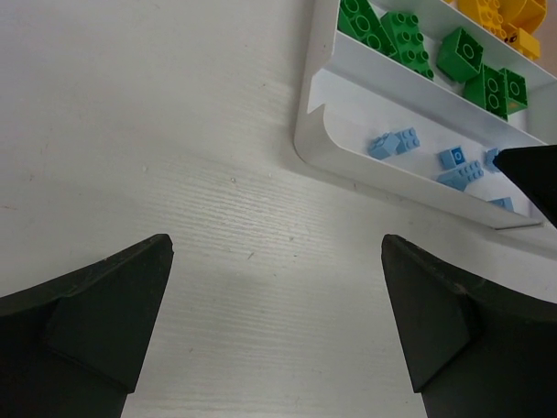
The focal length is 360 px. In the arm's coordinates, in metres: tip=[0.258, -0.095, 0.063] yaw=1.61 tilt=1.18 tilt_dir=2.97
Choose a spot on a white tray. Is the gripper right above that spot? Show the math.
White tray: at (359, 94)
Spot straight below the gripper: (235, 255)
Error right in the image ≈ 0.089 m
Error up in the image ≈ 0.121 m
Image right, in the arm's axes = (cos(yaw), sin(yaw)) = (cos(1.61), sin(1.61)) = (-0.039, 0.999)
Image up, in the arm's axes = (-sin(yaw), cos(yaw)) = (-0.999, -0.039)
Move = error right × image right + error up × image up = 0.089 × (-0.039, 0.999) + 0.121 × (-0.999, -0.039) = (-0.124, 0.084) m
New position = tip + move = (0.258, -0.095) + (-0.124, 0.084) = (0.134, -0.011) m
Distance to move = √((-0.124)² + 0.084²) = 0.150 m
Lined up (within 0.02 m)? 0.150 ≥ 0.02, so no
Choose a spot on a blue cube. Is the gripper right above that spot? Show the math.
Blue cube: at (451, 157)
Spot straight below the gripper: (235, 255)
Error right in the image ≈ 0.172 m
Error up in the image ≈ 0.084 m
Image right, in the arm's axes = (cos(yaw), sin(yaw)) = (cos(1.61), sin(1.61)) = (-0.039, 0.999)
Image up, in the arm's axes = (-sin(yaw), cos(yaw)) = (-0.999, -0.039)
Move = error right × image right + error up × image up = 0.172 × (-0.039, 0.999) + 0.084 × (-0.999, -0.039) = (-0.091, 0.169) m
New position = tip + move = (0.258, -0.095) + (-0.091, 0.169) = (0.167, 0.074) m
Distance to move = √((-0.091)² + 0.169²) = 0.192 m
Lined up (within 0.02 m)? 0.192 ≥ 0.02, so no
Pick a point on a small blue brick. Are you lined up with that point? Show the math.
Small blue brick: at (383, 147)
Spot straight below the gripper: (235, 255)
Error right in the image ≈ 0.097 m
Error up in the image ≈ 0.076 m
Image right, in the arm's axes = (cos(yaw), sin(yaw)) = (cos(1.61), sin(1.61)) = (-0.039, 0.999)
Image up, in the arm's axes = (-sin(yaw), cos(yaw)) = (-0.999, -0.039)
Move = error right × image right + error up × image up = 0.097 × (-0.039, 0.999) + 0.076 × (-0.999, -0.039) = (-0.080, 0.094) m
New position = tip + move = (0.258, -0.095) + (-0.080, 0.094) = (0.178, -0.001) m
Distance to move = √((-0.080)² + 0.094²) = 0.123 m
Lined up (within 0.02 m)? 0.123 ≥ 0.02, so no
